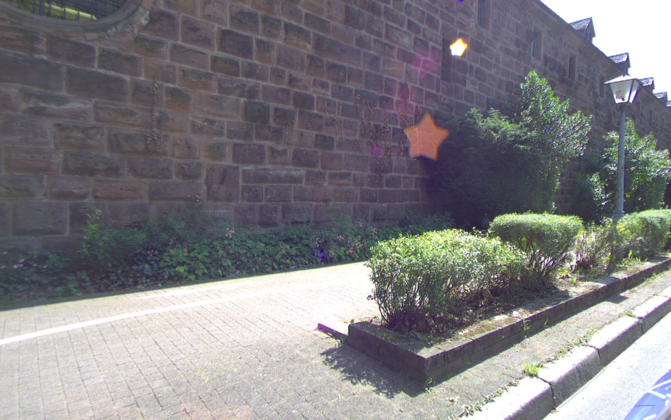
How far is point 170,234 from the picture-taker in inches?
244

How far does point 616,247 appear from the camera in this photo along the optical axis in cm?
624

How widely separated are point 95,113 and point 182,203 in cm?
187

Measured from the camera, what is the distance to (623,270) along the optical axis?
5968 millimetres

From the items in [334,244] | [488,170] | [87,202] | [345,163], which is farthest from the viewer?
[488,170]

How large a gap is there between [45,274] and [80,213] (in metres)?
1.06

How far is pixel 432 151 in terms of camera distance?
11.2 metres

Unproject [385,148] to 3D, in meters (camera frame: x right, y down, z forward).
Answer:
(1.33, -1.56, 10.15)

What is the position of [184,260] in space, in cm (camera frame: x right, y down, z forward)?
(-219, 71, 577)

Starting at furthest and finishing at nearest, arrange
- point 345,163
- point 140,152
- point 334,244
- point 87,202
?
1. point 345,163
2. point 334,244
3. point 140,152
4. point 87,202

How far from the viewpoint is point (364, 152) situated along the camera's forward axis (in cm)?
969

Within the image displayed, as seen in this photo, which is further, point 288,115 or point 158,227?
point 288,115

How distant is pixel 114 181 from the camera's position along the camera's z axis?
6.29m

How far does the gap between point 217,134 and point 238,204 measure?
1.33 m

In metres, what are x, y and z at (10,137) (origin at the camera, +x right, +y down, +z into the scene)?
(-4.44, -0.96, 5.45)

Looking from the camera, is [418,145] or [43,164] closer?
[43,164]

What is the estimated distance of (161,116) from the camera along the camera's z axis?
6633mm

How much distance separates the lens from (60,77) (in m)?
5.74

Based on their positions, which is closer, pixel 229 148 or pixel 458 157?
pixel 229 148

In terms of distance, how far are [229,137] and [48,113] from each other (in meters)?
2.74

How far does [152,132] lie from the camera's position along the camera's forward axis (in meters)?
6.58

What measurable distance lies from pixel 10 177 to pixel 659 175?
90.2 feet

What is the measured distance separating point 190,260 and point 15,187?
2502 mm
